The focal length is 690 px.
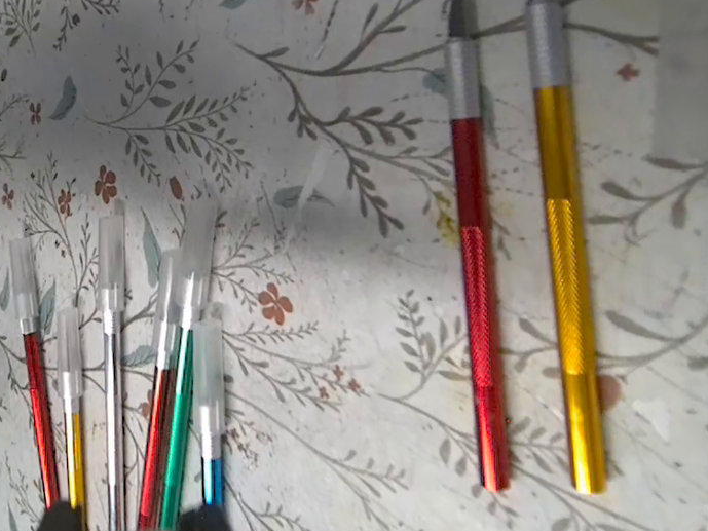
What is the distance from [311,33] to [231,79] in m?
0.038

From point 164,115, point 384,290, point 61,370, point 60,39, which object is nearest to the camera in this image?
point 384,290

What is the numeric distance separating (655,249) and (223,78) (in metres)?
0.144

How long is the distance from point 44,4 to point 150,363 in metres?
0.173

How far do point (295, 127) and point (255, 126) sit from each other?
0.018m

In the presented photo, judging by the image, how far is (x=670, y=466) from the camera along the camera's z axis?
0.199 metres

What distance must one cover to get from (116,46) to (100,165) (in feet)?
0.174

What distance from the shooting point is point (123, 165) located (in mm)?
293

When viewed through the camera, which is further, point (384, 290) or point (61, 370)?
point (61, 370)

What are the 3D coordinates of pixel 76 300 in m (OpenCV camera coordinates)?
(-0.137, 0.018, 0.328)

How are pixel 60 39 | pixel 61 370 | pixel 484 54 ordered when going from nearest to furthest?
1. pixel 484 54
2. pixel 60 39
3. pixel 61 370

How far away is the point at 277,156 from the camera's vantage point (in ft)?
0.804

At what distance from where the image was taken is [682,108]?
7.04 inches

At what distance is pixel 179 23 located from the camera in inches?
10.30

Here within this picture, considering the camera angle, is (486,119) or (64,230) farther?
(64,230)

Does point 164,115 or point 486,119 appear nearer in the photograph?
point 486,119

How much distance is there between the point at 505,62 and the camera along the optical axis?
0.200 m

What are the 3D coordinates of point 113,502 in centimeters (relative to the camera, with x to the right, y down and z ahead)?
(-11.2, 10.3, 32.3)

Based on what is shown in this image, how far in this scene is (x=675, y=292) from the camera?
0.190 m

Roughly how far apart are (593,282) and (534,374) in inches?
1.11

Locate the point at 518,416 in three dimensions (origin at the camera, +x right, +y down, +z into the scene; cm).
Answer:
(4.0, 3.6, 21.6)

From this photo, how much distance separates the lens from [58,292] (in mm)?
336

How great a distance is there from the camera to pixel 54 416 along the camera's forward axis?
1.154 ft
